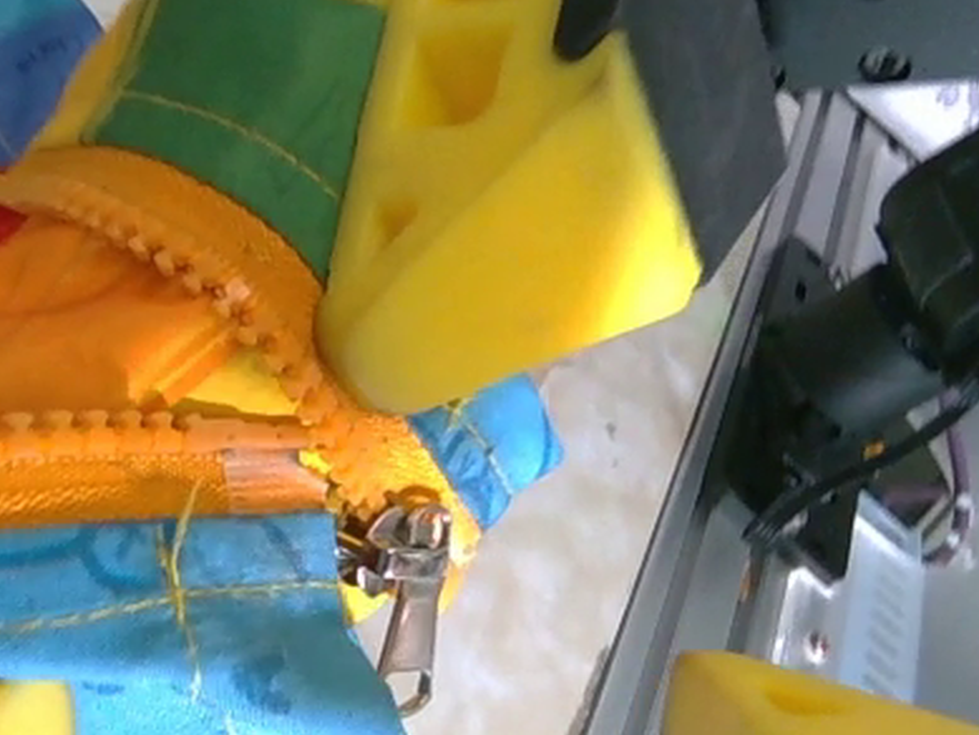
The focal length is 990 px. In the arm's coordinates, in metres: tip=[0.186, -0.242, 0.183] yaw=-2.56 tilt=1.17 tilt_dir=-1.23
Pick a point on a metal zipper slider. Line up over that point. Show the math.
Metal zipper slider: at (408, 567)
Going straight down, the gripper lands at: (369, 697)
Error right in the picture ≈ 0.005 m
Error up in the picture ≈ 0.015 m
Picture right, in the arm's axes = (cos(yaw), sin(yaw)) = (cos(-2.56), sin(-2.56)) = (-0.836, -0.549)
Picture up, in the arm's axes = (-sin(yaw), cos(yaw)) = (0.549, -0.836)
Move = error right × picture right + error up × picture up = 0.005 × (-0.836, -0.549) + 0.015 × (0.549, -0.836) = (0.004, -0.015) m
Target = tip + move = (0.186, -0.242) + (0.004, -0.015) = (0.190, -0.257) m
Distance to move = √(0.004² + (-0.015)²) = 0.016 m
Lined up to begin with (within 0.02 m)? 0.016 < 0.02, so yes
